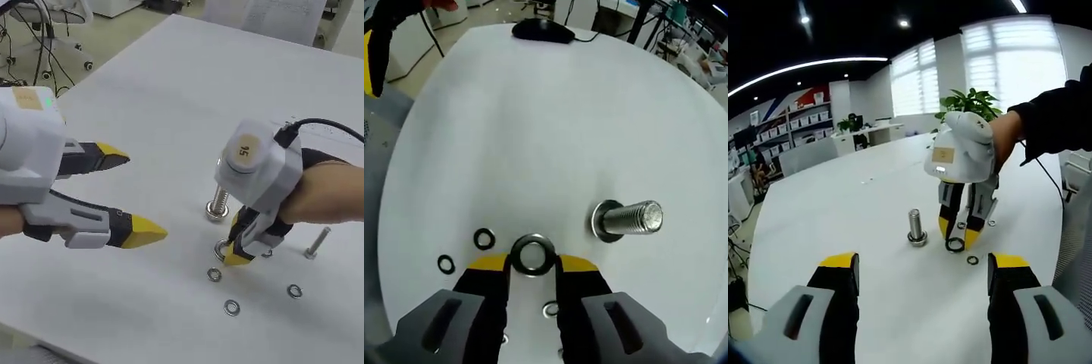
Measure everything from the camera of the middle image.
Input: Between pixel column 619, row 255 and the large washer located at column 532, row 255, how far is it?
Output: 8.0 centimeters
Input: Please report the distance between the lens and the large washer located at column 532, row 255.
Output: 12.4 centimeters
Input: How far is pixel column 437, row 146 from me, looking through this camera?
Output: 14.0 centimeters
Input: Who is nearer to the camera, pixel column 636, row 119 or pixel column 619, row 255?
Output: pixel column 619, row 255
Input: Say the depth of pixel column 522, row 202.
Output: 13.5 centimeters
Input: pixel column 576, row 175 vs pixel column 475, row 225, which is further away
Output: pixel column 576, row 175
Input: Find the real distance, not the image one, between pixel column 458, row 231 and pixel column 522, row 202.
Output: 6.2 centimeters
